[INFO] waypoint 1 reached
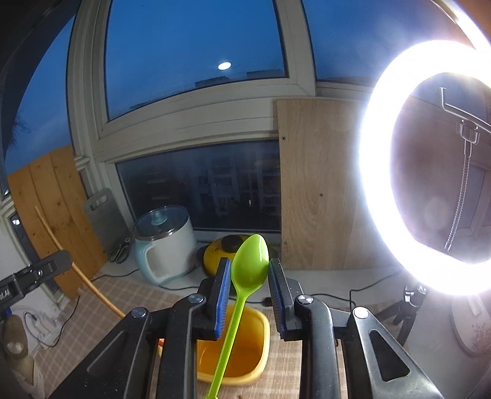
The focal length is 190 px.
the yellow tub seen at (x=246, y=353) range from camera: 0.285m
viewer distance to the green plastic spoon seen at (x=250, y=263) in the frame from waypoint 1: 0.118m
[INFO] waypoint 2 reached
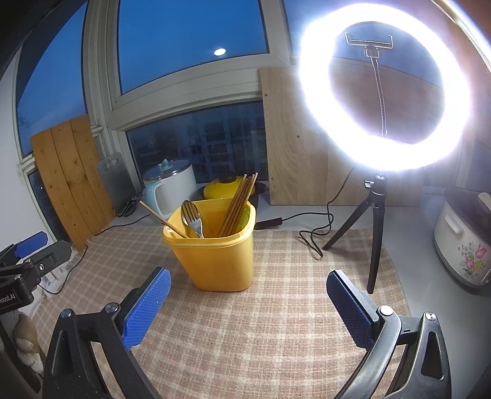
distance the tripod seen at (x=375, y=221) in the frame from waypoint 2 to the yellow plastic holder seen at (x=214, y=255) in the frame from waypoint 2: 0.265m
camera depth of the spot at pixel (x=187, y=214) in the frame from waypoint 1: 0.489m
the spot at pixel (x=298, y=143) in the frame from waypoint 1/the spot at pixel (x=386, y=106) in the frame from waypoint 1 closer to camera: the spot at pixel (x=386, y=106) in the frame from waypoint 1
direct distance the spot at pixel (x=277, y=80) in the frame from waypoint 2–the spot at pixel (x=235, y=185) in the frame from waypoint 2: 0.315m
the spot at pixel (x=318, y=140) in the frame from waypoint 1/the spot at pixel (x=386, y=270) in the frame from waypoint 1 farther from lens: the spot at pixel (x=386, y=270) in the frame from waypoint 1
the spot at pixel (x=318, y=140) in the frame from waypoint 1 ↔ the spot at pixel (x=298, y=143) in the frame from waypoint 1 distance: 0.044m
